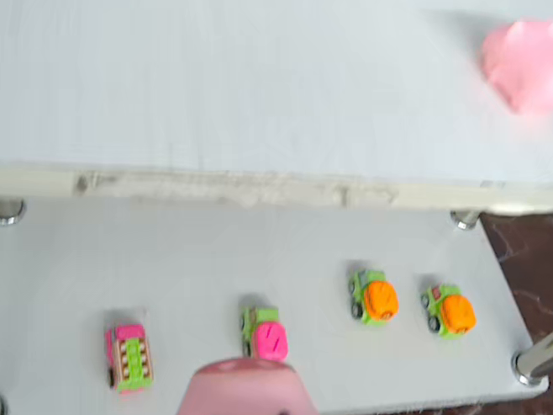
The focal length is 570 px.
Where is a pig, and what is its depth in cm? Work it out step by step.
Position in the image: (530, 69)
Edges: (519, 20), (540, 113)
Size in the image = √((540 - 519)² + (113 - 20)²) = 95 px
Actual size ≈ 4.0 cm
Depth = focal length · actual size / size in the image = 570 · 4.0 / 95 = 24.0 cm
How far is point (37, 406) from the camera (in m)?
0.396
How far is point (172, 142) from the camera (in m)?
0.190
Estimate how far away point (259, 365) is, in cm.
10.2
